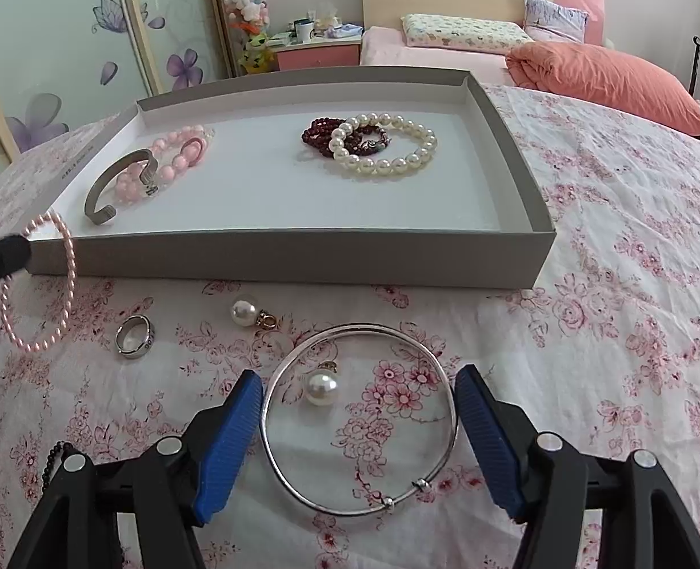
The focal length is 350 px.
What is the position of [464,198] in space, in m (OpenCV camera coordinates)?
(0.063, -0.047, 0.184)

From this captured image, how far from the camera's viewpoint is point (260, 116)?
0.270m

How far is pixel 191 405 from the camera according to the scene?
0.402 ft

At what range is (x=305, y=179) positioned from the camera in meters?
0.205

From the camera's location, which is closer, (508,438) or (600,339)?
(508,438)

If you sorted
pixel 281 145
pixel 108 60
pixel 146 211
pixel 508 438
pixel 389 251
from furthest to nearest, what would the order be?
pixel 108 60 > pixel 281 145 > pixel 146 211 > pixel 389 251 > pixel 508 438

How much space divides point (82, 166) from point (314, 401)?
28.1 cm

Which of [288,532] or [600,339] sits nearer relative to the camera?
[288,532]

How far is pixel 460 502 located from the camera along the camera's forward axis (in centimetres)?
9.5

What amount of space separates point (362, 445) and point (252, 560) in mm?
57

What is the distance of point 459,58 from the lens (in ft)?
4.033

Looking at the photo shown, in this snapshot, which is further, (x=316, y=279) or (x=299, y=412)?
(x=316, y=279)

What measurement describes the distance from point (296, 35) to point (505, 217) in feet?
6.393

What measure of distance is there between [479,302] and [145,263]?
156 millimetres

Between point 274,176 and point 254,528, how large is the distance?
18.8 centimetres

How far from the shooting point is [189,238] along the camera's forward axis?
0.134 meters

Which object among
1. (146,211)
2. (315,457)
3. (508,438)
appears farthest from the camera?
(146,211)

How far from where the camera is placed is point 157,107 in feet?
0.934

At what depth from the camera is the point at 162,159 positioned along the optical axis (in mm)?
243

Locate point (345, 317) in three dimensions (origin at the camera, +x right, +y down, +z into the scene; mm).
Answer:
(-2, 14, 144)

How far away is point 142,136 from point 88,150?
0.218 feet

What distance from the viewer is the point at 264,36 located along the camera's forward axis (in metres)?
1.609

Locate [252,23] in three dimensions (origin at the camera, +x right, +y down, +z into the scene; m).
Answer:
(-0.559, -1.466, 1.531)
